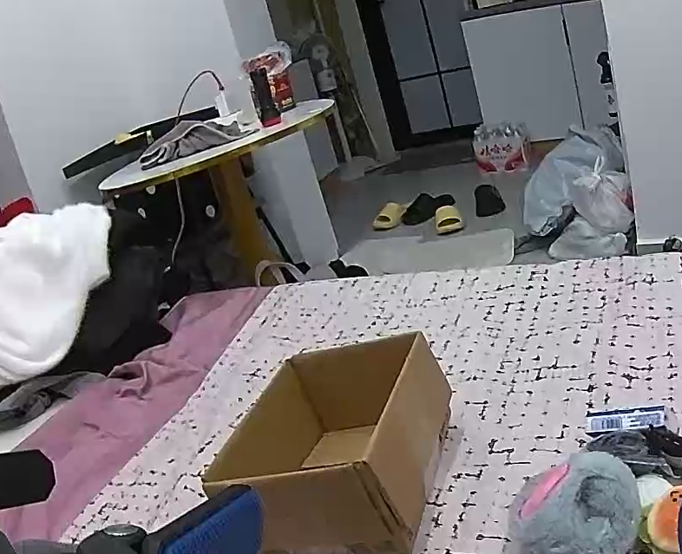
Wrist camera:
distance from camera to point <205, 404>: 87 cm
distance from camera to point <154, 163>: 133 cm
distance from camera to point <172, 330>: 112 cm
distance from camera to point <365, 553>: 47 cm
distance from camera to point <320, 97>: 346 cm
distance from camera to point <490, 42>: 280 cm
